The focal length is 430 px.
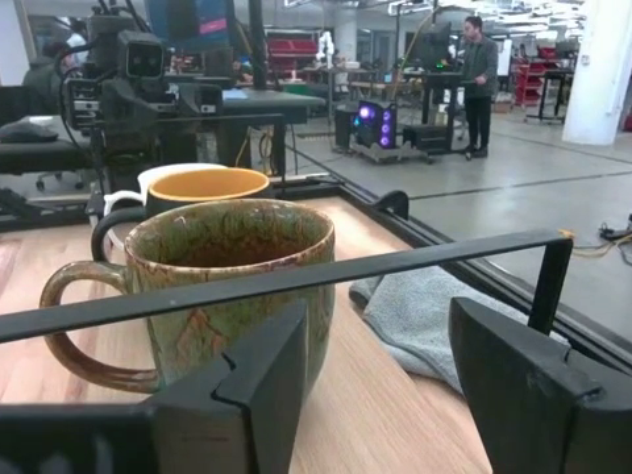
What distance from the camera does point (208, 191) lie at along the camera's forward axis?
33.0 cm

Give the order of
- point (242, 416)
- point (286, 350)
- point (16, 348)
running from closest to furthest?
point (242, 416), point (286, 350), point (16, 348)

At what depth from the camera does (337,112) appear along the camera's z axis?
17.041ft

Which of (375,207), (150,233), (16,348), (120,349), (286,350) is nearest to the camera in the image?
(286,350)

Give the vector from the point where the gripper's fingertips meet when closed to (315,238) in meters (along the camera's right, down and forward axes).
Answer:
(-0.016, -0.018, 0.123)

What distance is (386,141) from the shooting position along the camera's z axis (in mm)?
4681

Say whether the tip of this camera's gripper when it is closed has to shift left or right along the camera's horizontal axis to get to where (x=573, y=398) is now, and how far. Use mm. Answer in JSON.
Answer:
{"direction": "right", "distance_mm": 19}

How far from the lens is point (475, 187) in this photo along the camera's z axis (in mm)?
3849

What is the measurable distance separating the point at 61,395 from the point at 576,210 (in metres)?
3.785

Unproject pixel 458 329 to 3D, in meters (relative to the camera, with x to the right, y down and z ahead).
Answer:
(0.033, 0.022, 0.097)

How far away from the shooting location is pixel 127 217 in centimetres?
31.1

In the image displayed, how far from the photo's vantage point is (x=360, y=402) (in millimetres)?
255

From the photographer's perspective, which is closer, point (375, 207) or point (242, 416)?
point (242, 416)

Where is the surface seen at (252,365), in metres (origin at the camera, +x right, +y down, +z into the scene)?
(-0.010, 0.021, 0.070)

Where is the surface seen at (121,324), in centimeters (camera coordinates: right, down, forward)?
(-14.9, 6.7, 33.4)

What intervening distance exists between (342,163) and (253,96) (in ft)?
11.761

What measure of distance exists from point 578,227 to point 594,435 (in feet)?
11.421

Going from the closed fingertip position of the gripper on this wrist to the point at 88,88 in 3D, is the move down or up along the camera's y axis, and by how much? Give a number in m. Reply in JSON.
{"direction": "up", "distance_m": 0.193}

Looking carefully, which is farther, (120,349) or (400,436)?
(120,349)

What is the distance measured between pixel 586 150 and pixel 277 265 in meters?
6.014

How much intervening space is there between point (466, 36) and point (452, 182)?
66.09 inches

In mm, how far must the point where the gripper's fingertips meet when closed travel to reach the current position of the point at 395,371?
188

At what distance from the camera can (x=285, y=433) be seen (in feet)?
0.263

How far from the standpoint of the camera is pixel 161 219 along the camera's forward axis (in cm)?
23.7

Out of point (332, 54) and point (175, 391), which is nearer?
point (175, 391)

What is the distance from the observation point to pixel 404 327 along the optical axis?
392 millimetres

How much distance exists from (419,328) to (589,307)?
221.5 centimetres
